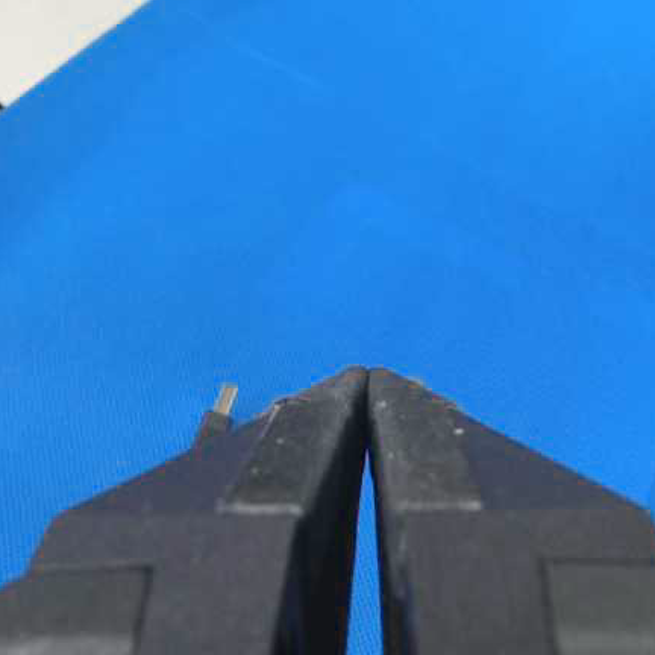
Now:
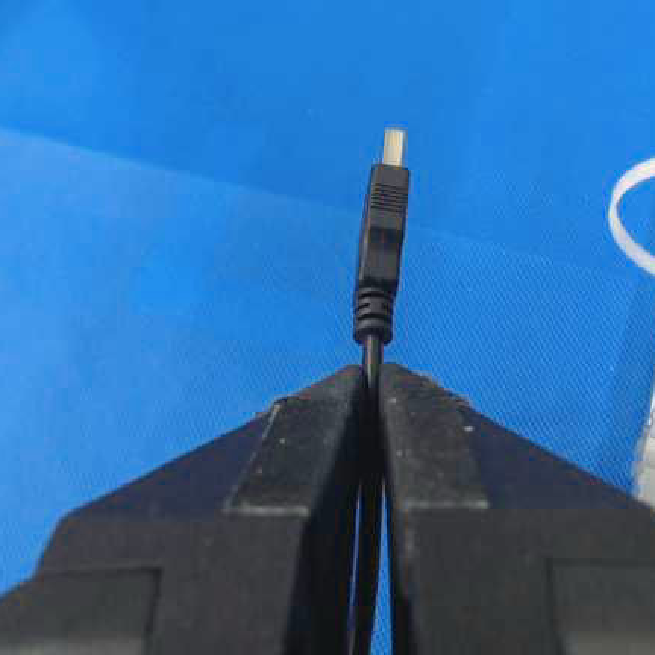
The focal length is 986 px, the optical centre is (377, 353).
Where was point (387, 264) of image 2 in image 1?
moved
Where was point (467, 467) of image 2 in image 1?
on the gripper
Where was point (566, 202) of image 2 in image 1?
out of view
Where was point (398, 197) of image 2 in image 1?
moved
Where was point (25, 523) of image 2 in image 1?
out of view
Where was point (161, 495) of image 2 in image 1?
on the gripper
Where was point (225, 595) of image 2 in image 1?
on the gripper
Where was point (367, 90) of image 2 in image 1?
out of view
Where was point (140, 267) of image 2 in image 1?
out of view
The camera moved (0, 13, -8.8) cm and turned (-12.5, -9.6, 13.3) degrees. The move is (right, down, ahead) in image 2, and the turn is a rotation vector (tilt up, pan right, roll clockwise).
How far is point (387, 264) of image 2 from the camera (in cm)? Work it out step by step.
Same point in image 1: it moved, so can't triangulate
Depth ≈ 16.6 cm
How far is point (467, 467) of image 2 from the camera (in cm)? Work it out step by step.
Same point in image 1: it moves with the camera, so can't triangulate
Depth ≈ 9.6 cm
